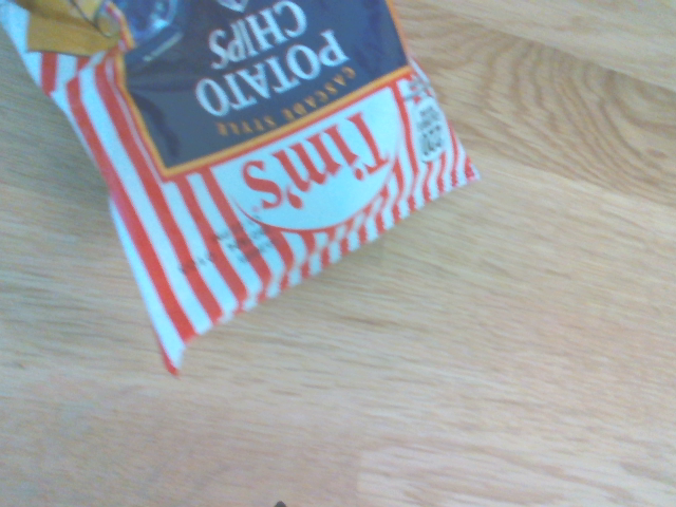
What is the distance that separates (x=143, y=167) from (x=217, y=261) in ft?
0.10

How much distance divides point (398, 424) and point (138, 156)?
0.398 ft

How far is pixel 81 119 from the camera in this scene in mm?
162

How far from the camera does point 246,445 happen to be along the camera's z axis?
0.659 ft

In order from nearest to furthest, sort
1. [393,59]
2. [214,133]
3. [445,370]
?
1. [214,133]
2. [393,59]
3. [445,370]

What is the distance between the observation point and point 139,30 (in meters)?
0.17

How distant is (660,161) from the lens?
268mm

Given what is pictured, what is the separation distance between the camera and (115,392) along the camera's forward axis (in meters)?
0.19

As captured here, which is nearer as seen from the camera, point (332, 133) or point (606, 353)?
point (332, 133)

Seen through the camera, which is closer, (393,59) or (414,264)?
(393,59)

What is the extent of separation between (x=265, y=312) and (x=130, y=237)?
0.06 meters

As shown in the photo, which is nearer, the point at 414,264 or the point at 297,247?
the point at 297,247

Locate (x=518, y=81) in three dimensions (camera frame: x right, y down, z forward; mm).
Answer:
(70, -65, 252)

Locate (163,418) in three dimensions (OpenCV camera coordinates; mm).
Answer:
(-53, 52, 195)

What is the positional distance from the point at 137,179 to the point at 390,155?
0.252ft

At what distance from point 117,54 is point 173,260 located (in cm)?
5.7

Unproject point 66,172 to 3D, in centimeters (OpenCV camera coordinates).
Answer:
(-8.4, -2.3, 19.8)

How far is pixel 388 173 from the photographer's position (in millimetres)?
199

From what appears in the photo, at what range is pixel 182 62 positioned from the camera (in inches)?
6.87

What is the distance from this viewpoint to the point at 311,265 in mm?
186

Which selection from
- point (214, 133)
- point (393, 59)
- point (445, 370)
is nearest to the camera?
point (214, 133)

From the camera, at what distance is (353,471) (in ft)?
0.69

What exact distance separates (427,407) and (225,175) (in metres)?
0.11
